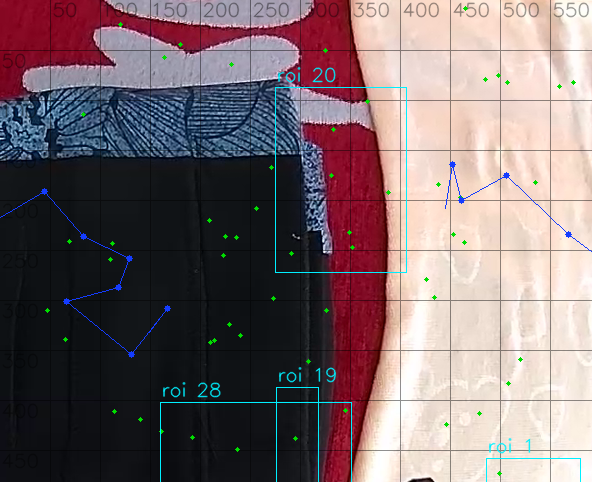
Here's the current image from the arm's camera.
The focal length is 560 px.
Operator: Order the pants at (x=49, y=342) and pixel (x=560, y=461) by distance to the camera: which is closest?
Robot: the pants at (x=49, y=342)
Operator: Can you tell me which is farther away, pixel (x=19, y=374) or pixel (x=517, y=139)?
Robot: pixel (x=517, y=139)
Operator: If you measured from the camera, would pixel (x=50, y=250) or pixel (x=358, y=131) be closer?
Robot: pixel (x=50, y=250)
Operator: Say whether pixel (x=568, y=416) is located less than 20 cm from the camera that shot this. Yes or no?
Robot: no
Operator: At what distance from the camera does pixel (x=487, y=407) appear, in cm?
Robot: approximately 30.5 cm
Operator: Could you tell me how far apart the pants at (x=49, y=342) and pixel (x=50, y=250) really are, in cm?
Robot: approximately 4.0 cm
